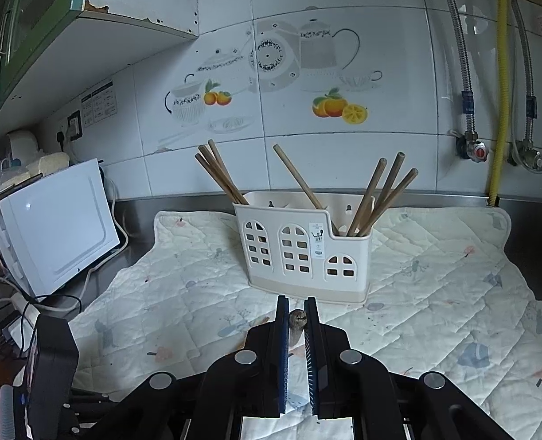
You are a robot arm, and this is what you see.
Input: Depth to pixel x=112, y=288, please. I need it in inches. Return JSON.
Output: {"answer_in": 18.6}
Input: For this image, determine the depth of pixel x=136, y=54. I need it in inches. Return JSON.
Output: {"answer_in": 18.8}
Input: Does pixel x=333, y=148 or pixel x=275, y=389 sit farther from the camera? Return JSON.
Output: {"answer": "pixel x=333, y=148"}
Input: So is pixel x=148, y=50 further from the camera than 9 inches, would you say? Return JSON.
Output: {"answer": true}
